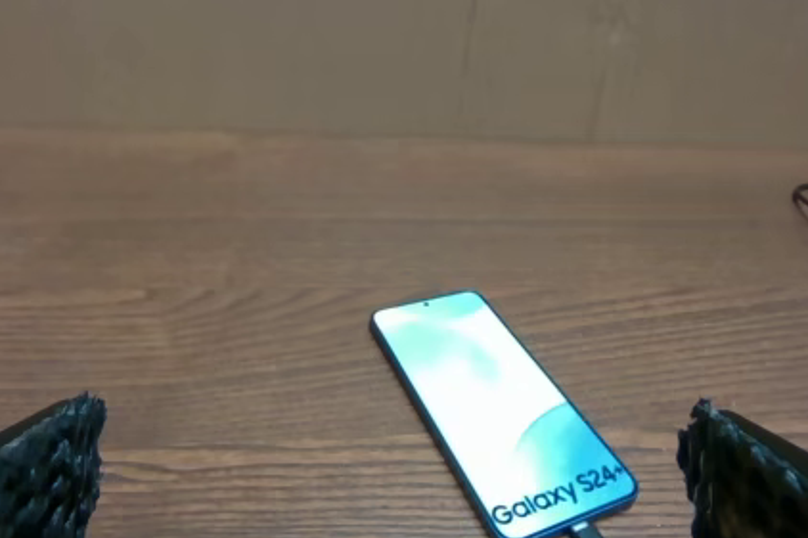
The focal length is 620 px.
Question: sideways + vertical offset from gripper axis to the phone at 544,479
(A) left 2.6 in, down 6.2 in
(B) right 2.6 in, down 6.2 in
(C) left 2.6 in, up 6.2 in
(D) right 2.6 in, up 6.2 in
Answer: B

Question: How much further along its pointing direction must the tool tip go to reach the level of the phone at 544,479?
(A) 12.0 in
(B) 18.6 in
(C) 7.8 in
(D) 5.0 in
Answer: D

